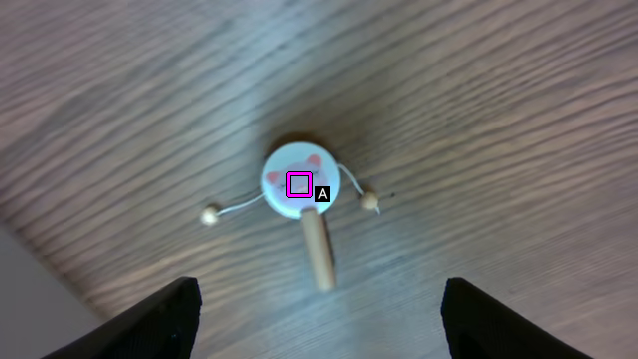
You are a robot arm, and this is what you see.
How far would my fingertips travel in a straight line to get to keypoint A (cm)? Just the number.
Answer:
11.8
